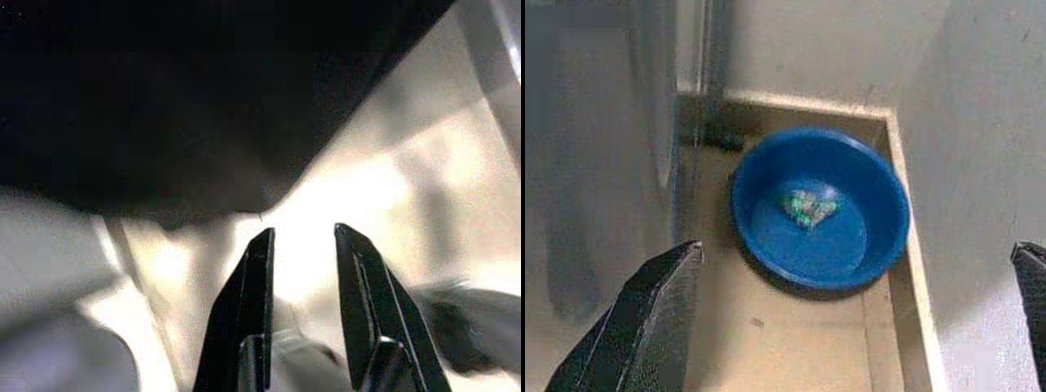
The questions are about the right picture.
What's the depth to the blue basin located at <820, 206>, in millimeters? 869 millimeters
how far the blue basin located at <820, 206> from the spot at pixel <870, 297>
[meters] 0.167 meters
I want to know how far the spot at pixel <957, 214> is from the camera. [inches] 24.9 inches
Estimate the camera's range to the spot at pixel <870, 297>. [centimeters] 80.7 centimeters
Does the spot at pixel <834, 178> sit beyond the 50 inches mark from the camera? no
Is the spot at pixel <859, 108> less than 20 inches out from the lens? no
